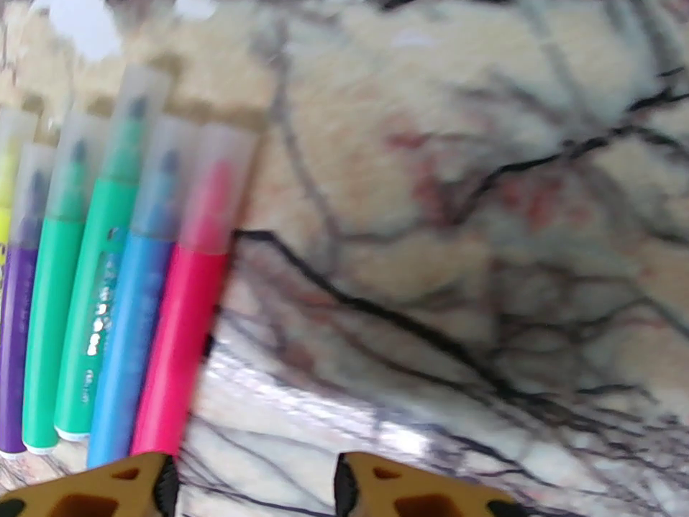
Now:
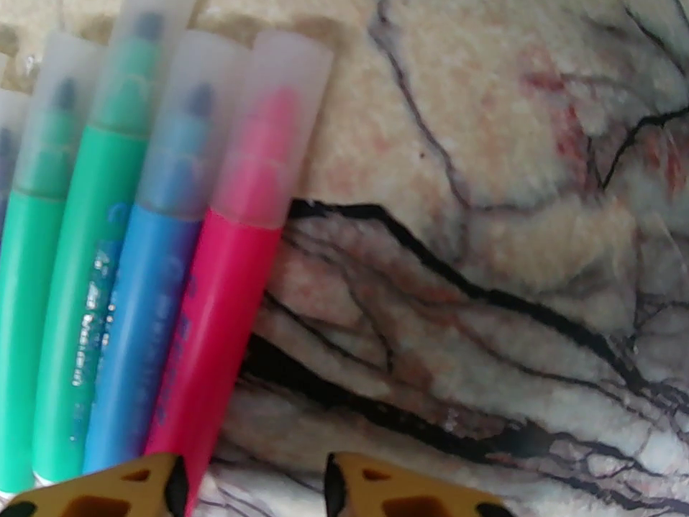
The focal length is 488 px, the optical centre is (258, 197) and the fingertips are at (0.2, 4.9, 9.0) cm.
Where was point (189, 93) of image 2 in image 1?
[163, 158]
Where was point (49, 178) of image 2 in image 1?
[71, 208]
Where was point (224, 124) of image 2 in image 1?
[185, 179]
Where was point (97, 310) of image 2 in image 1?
[105, 301]
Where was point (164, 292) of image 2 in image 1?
[149, 293]
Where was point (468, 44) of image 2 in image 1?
[343, 114]
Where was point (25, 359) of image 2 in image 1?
[53, 339]
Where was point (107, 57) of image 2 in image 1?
[109, 130]
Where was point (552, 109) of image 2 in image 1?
[411, 162]
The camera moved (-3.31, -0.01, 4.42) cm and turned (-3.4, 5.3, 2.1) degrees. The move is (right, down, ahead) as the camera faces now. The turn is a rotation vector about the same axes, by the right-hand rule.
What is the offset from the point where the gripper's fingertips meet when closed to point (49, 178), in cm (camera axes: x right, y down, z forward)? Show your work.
In image 1: (71, 208)
Lens distortion: too large to triangulate
Depth by eye: about 9.7 cm
Right of the camera: about -4.5 cm
Down from the camera: about -0.4 cm
From the fingertips = (right, down, depth) - fingertips = (-4.5, -0.4, 9.7) - (0.2, 4.9, 9.0) = (-4.7, -5.3, 0.7) cm
Would the fingertips close on that exact spot? no
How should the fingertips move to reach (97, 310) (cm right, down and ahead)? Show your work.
In image 1: (105, 301)
Lens distortion: too large to triangulate
Depth by eye: about 9.6 cm
Right of the camera: about -3.4 cm
Down from the camera: about 2.4 cm
From the fingertips = (right, down, depth) - fingertips = (-3.4, 2.4, 9.6) - (0.2, 4.9, 9.0) = (-3.6, -2.5, 0.6) cm
Would the fingertips close on that exact spot? no
